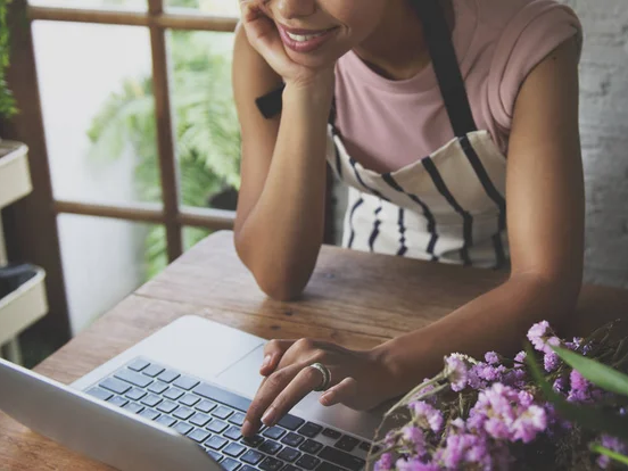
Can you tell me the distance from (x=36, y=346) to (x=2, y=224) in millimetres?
341

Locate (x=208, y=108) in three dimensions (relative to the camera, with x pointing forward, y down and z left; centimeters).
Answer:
(233, -34, 28)

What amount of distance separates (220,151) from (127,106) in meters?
0.31

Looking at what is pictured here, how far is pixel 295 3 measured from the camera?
1.10 m

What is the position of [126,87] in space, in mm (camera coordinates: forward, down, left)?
(2399, -405, 510)

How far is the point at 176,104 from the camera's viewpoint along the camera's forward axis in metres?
2.33

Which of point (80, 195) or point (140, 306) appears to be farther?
point (80, 195)

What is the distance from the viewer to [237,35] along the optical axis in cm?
135

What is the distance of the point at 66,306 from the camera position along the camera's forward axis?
229cm

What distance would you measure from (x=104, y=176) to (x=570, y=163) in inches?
61.6

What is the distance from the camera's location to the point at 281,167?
1261 mm

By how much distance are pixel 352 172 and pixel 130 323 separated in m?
0.45

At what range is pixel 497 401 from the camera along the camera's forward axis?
568 mm

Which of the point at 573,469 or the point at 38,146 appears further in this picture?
the point at 38,146

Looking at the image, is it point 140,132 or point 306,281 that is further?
point 140,132

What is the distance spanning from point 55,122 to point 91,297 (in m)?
0.50

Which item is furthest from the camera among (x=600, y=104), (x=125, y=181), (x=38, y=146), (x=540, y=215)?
(x=125, y=181)

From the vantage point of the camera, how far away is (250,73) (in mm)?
1338

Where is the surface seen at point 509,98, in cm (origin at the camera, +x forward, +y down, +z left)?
(117, -18, -26)

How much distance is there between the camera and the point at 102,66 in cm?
228

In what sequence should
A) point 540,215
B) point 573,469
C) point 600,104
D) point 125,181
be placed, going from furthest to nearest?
point 125,181 → point 600,104 → point 540,215 → point 573,469

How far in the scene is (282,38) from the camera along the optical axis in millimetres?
1204

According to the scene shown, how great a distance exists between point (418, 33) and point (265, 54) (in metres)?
0.23
